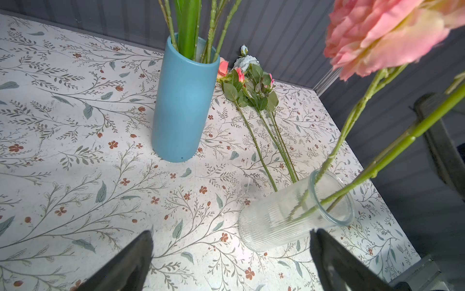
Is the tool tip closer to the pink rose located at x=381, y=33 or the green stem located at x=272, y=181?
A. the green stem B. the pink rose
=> B
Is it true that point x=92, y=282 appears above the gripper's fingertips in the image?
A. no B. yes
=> A
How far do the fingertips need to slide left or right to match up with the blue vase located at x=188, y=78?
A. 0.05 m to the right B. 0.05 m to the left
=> B
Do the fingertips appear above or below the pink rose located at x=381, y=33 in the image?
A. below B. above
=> A
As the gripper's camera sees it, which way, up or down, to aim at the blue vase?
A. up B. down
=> A
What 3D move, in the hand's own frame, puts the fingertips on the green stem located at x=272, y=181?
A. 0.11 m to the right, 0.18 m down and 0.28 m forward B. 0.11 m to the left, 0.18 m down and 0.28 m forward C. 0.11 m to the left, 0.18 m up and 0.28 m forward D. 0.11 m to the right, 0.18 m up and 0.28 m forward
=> A
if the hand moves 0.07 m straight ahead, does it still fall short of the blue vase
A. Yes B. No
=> A
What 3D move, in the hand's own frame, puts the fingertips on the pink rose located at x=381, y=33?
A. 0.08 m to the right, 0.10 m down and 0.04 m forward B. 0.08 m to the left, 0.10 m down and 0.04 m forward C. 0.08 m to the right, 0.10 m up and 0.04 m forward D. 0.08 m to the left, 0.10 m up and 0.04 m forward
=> C
